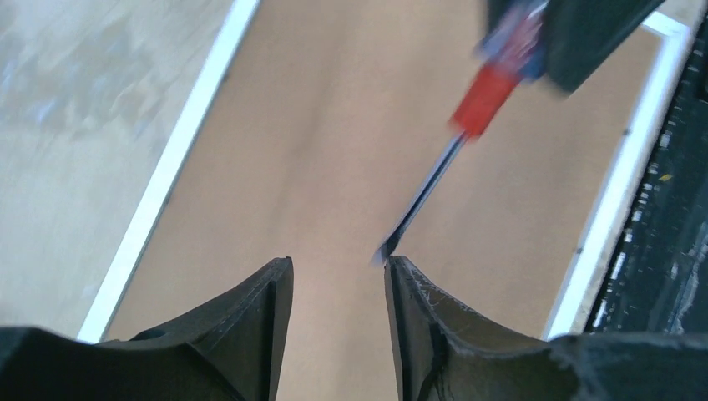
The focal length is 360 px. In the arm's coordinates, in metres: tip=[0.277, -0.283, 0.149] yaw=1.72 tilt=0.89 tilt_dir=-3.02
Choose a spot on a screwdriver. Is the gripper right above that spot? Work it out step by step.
Screwdriver: pixel (512, 49)
Going straight down, the gripper lands at: (342, 246)
Gap right in the picture: about 0.045 m
Gap up in the picture: about 0.063 m
Picture right, in the arm's axes = (cos(yaw), sin(yaw)) = (cos(1.72), sin(1.72)) = (-0.149, 0.989)
Picture up, in the arm's axes = (-sin(yaw), cos(yaw)) = (-0.989, -0.149)
Move = gap right * picture right + gap up * picture up = 0.045 * (-0.149, 0.989) + 0.063 * (-0.989, -0.149) = (-0.069, 0.035) m
Goal = tip + move = (0.277, -0.283) + (-0.069, 0.035) = (0.208, -0.248) m
Length of the move = sqrt((-0.069)^2 + 0.035^2) = 0.077 m
Lined up (within 0.02 m)? 0.077 >= 0.02, so no
